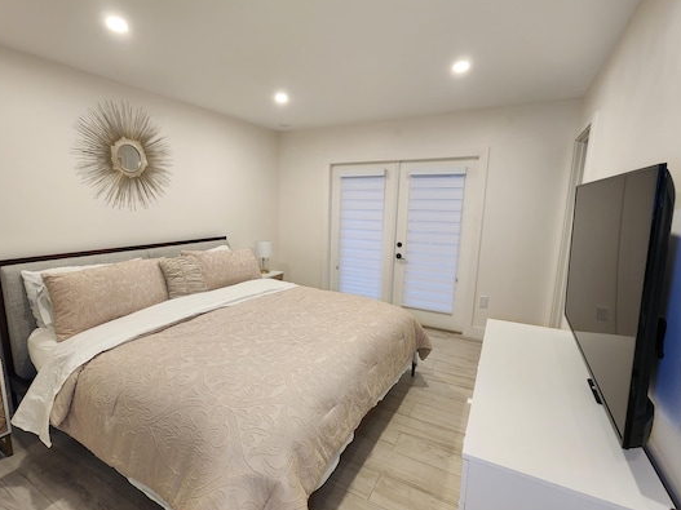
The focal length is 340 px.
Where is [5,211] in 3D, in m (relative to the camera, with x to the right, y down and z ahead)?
(-2.19, -0.29, 2.07)

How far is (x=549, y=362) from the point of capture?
1.70m

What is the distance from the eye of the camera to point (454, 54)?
7.47ft

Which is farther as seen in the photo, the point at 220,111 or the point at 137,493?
the point at 220,111

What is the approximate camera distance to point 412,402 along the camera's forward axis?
2.56m

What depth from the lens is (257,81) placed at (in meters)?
2.70

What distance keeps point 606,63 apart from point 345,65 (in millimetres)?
1659

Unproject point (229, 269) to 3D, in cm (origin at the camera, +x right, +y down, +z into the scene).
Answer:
(-103, 13, 306)

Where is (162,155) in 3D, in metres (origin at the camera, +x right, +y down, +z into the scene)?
(-1.65, -0.91, 3.03)

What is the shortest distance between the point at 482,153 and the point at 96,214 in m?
3.57

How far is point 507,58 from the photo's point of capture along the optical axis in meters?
2.36

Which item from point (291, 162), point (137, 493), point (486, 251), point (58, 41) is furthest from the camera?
point (291, 162)

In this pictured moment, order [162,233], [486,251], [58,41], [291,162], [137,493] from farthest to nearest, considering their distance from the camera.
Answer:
[291,162], [486,251], [162,233], [58,41], [137,493]

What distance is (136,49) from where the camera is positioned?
2114mm

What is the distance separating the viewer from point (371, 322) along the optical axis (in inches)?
91.9

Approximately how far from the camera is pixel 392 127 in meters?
3.92

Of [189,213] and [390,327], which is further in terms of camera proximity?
[189,213]

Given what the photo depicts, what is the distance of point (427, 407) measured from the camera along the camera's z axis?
250cm

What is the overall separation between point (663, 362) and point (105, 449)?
6.93 ft

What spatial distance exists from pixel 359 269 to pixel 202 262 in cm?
207

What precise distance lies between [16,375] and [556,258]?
174 inches

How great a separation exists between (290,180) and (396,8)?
3.01m

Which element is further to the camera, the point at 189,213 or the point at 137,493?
the point at 189,213
